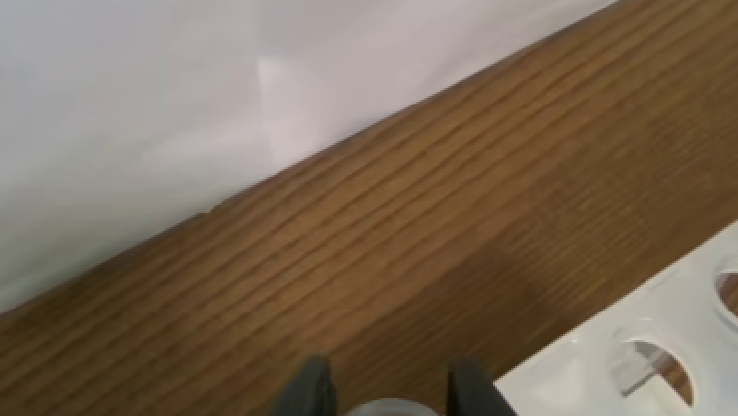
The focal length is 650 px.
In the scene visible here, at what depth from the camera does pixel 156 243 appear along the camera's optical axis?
257 mm

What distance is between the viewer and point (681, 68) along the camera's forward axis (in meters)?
0.311

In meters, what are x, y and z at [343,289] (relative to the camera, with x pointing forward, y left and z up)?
(0.243, 0.009, -0.030)

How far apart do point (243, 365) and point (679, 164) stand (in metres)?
0.198

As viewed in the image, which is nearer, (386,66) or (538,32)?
(386,66)

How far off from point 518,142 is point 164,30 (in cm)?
15.8

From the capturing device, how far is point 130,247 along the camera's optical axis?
258 millimetres

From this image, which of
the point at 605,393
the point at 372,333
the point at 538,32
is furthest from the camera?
the point at 538,32

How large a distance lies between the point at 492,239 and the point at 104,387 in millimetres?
149

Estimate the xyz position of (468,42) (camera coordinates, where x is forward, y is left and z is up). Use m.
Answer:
(0.296, -0.047, 0.077)

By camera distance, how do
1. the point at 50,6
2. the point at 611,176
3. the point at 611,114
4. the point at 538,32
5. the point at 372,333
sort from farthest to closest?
the point at 538,32 → the point at 611,114 → the point at 611,176 → the point at 372,333 → the point at 50,6

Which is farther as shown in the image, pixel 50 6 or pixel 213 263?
pixel 213 263

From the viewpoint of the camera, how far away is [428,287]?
0.242 meters

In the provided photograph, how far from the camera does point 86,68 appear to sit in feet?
0.643

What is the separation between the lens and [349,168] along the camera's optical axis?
28.0cm

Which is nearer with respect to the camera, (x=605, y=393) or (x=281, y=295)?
(x=605, y=393)

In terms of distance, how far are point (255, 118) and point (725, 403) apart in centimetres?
18.4

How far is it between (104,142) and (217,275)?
0.065 m

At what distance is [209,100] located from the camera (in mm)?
231

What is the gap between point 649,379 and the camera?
0.127 metres

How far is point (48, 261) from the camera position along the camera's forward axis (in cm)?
24.0

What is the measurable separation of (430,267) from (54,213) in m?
0.136

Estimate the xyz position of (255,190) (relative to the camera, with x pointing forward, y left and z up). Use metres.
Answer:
(0.273, 0.047, 0.008)
